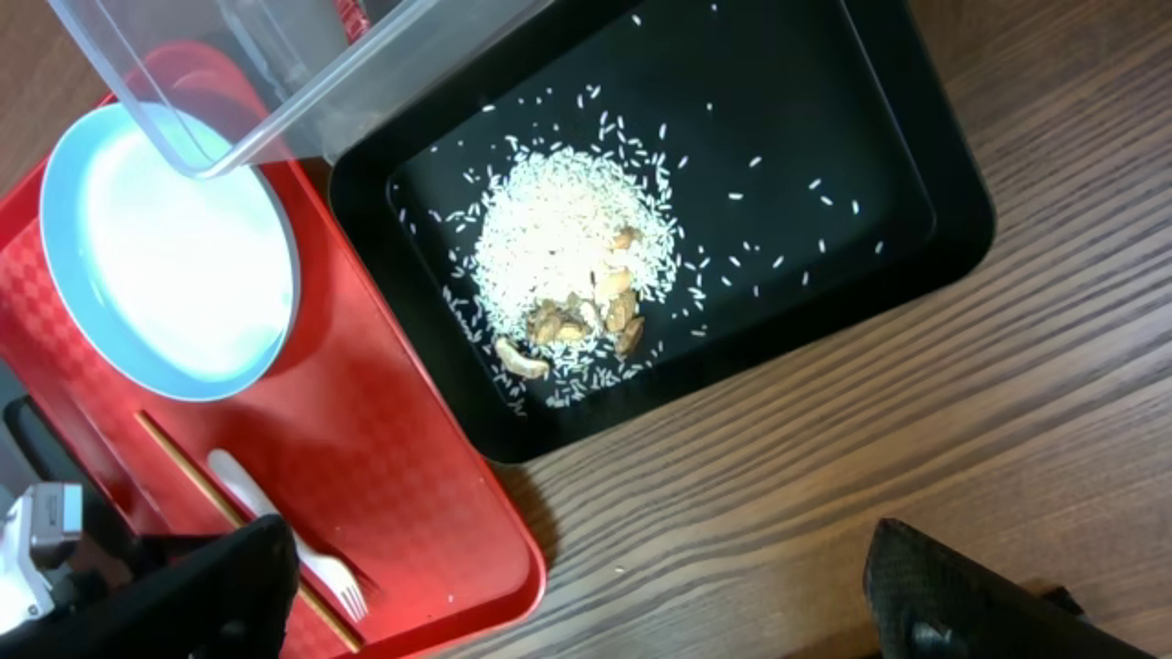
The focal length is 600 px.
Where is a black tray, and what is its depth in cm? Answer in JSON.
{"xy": [812, 72], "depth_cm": 27.2}
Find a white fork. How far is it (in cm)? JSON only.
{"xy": [332, 570], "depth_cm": 42.1}
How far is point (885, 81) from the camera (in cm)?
26.3
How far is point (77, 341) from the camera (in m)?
0.422
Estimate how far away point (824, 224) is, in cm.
28.9
